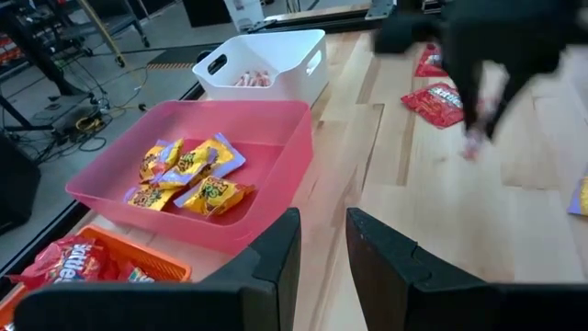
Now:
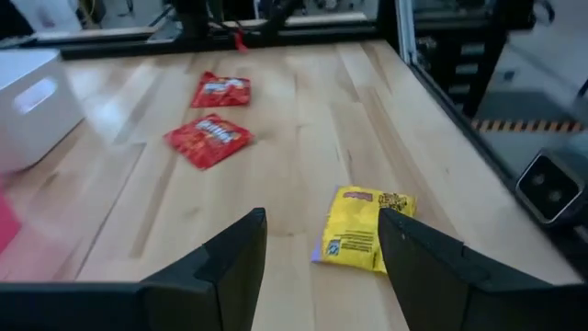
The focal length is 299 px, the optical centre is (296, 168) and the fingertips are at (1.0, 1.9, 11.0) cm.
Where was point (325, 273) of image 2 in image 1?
[585, 225]
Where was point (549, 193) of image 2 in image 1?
out of view
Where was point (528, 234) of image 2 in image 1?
out of view
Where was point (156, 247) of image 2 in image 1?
[415, 181]
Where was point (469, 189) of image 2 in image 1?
out of view
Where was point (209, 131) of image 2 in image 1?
[442, 97]
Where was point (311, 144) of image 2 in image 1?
[554, 114]
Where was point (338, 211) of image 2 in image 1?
out of view
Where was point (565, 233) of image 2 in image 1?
out of view
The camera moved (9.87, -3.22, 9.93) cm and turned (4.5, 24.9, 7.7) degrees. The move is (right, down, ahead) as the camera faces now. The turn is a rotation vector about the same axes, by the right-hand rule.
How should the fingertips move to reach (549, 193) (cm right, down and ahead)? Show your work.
Same point in image 1: out of view, so can't triangulate
Depth by eye: about 22.2 cm
Right of the camera: about 19.1 cm
Down from the camera: about 1.9 cm
Offset = (right, down, depth) - fingertips = (19.1, 1.9, 22.2) - (1.0, 1.9, 11.0) = (18.1, 0.0, 11.2) cm
Between the fingers? no
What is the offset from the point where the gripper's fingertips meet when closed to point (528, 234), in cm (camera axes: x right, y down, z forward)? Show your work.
Same point in image 1: out of view, so can't triangulate
Depth by eye: about 23.2 cm
Right of the camera: about 18.3 cm
Down from the camera: about 5.2 cm
Offset = (right, down, depth) - fingertips = (18.3, 5.2, 23.2) - (1.0, 1.9, 11.0) = (17.3, 3.3, 12.2) cm
Between the fingers? no
